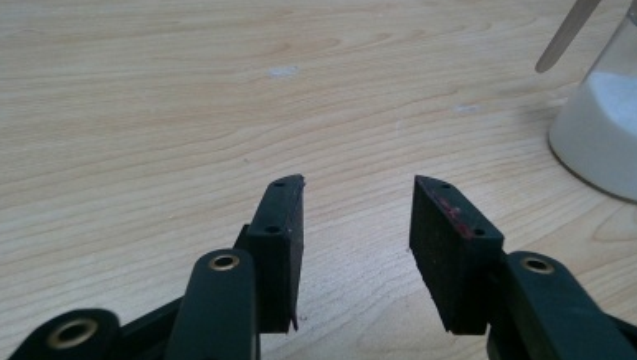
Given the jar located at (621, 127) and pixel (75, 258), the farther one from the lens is the jar located at (621, 127).
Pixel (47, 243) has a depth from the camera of 14.4 cm.
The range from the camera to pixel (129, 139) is 19.0 cm.
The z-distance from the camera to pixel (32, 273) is 13.4 cm.
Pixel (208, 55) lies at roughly 25.9 cm from the camera.
